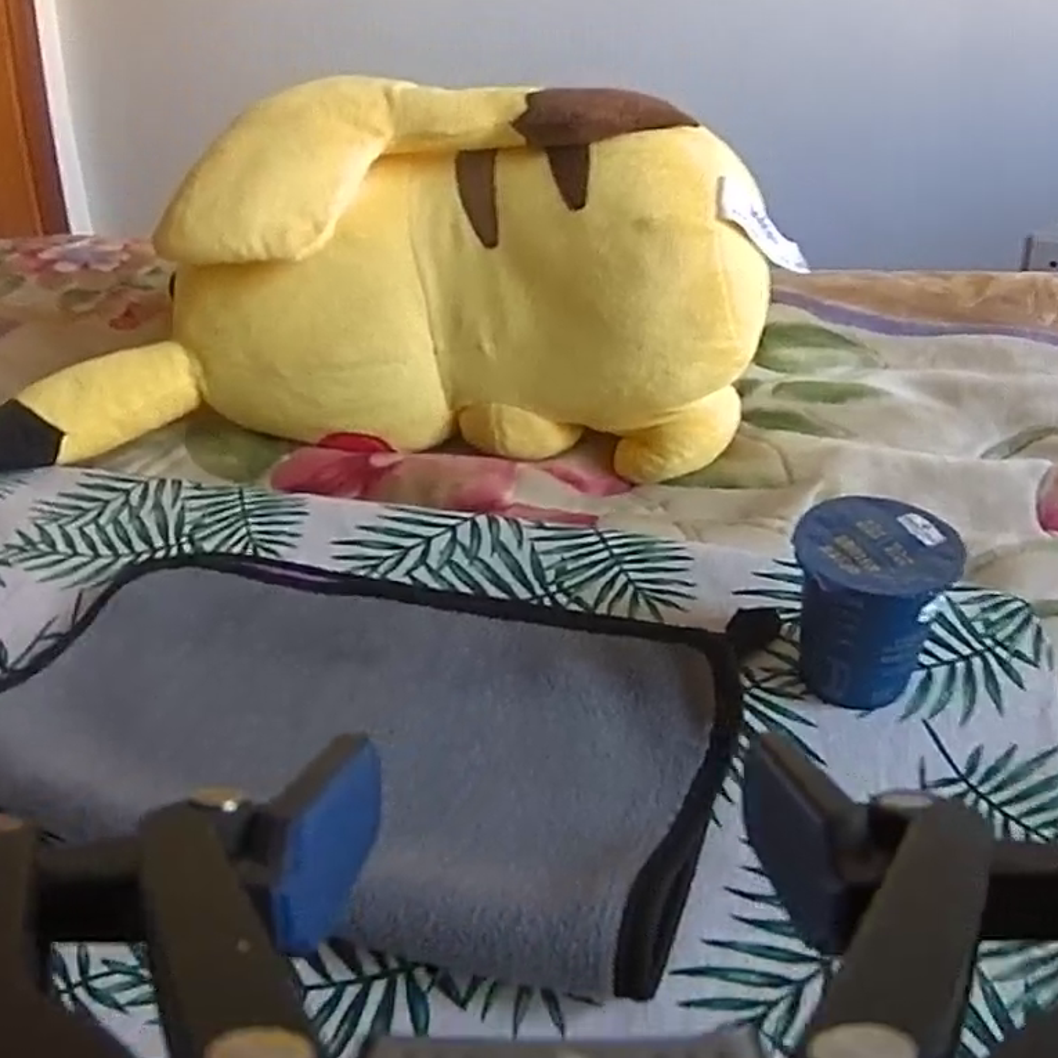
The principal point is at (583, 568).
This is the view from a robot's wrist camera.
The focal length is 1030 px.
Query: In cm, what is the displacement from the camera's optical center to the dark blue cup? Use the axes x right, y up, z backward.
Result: [11.7, -1.8, -37.4]
